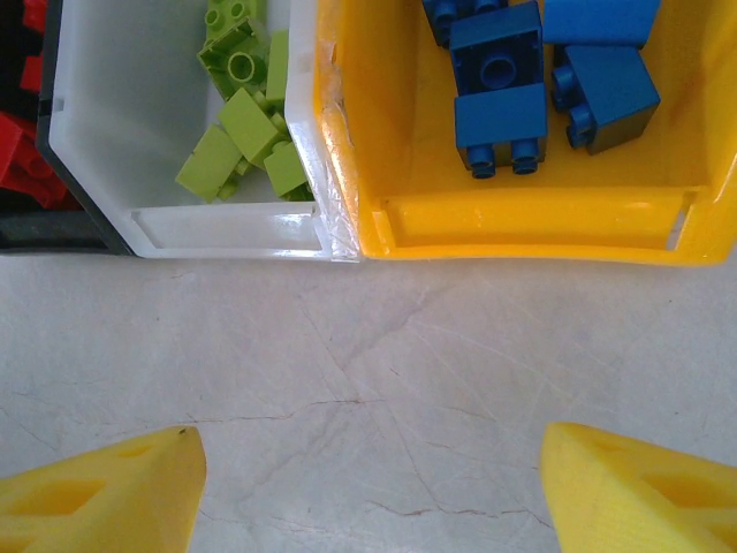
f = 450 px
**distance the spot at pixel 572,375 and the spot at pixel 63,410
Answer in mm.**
Straight line: 294 millimetres.

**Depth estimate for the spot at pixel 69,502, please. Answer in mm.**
It's 72 millimetres away.

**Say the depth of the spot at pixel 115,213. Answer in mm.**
Around 205 millimetres.

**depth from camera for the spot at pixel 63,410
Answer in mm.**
Around 282 millimetres.

